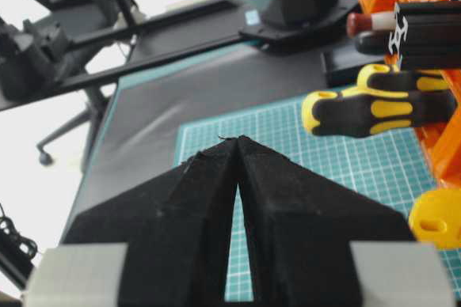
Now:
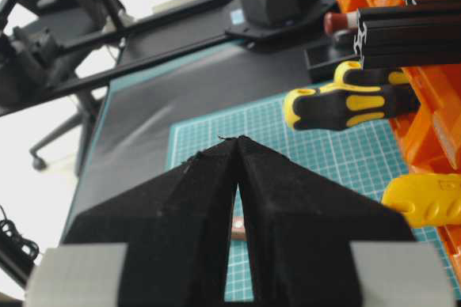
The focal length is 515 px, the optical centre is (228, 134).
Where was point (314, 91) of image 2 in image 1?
[335, 94]
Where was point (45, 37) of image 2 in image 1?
[55, 31]
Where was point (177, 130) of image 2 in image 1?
[185, 131]
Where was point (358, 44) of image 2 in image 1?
[395, 42]
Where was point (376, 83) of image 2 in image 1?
[403, 89]
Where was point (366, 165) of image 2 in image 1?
[383, 175]
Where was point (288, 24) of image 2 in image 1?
[305, 26]
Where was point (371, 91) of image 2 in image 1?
[398, 97]
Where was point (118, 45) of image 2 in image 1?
[129, 42]
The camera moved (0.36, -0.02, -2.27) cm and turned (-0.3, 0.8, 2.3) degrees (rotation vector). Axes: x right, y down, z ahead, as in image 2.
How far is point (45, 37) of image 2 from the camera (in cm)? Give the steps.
Match in image 1: (55, 31)
Lens distortion: small
Corrected for the turn = (55, 31) rotated by (0.3, -0.8, -2.3) degrees = (43, 35)
Disparity in x = 43 - 45 = -2 px, too small to triangulate
Depth by eye: about 95.1 cm
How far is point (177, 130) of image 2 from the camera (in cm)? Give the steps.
Match in image 1: (185, 131)
Lens distortion: small
Corrected for the turn = (185, 131) rotated by (0.3, -0.8, -2.3) degrees = (178, 130)
Disparity in x = 178 - 177 = 1 px, too small to triangulate
Depth by eye: about 66.8 cm
